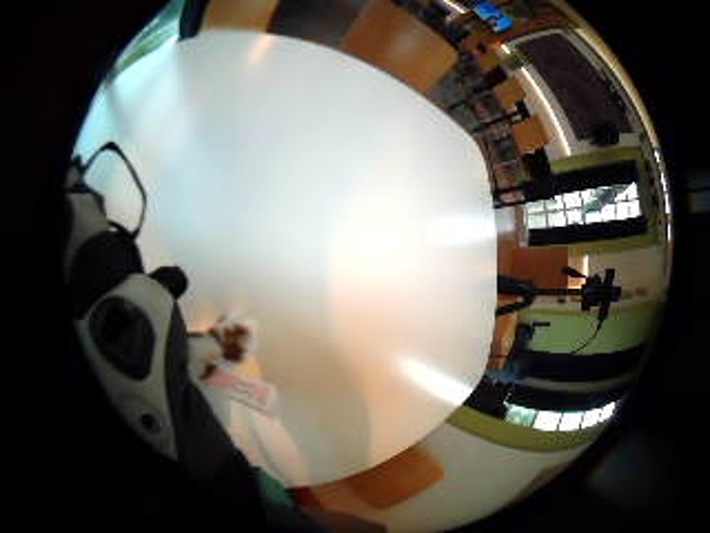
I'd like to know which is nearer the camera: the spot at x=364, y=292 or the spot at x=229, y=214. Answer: the spot at x=229, y=214
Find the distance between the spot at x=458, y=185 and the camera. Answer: 27.2 cm
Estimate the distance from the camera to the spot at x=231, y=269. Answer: 10.8 cm
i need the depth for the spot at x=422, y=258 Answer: 21.1 cm
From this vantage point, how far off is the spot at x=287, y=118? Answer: 12.4 cm
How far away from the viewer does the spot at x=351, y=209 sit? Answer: 16.0 cm
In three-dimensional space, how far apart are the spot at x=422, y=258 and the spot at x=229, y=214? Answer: 21.3 cm
